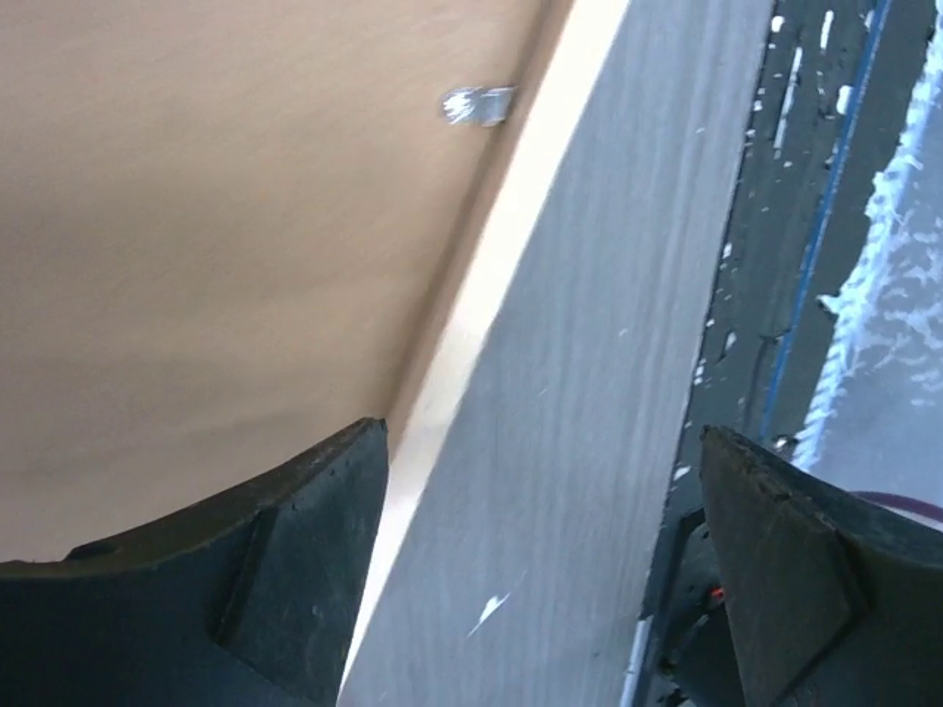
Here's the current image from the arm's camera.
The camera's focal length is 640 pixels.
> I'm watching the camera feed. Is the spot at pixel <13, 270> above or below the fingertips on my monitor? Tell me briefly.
The spot at pixel <13, 270> appears above the fingertips in the image.
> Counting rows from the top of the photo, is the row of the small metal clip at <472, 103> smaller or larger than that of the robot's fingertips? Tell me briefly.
The row number is smaller for the small metal clip at <472, 103>.
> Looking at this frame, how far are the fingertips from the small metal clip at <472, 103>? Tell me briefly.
The small metal clip at <472, 103> lies roughly 8.3 cm from the fingertips.
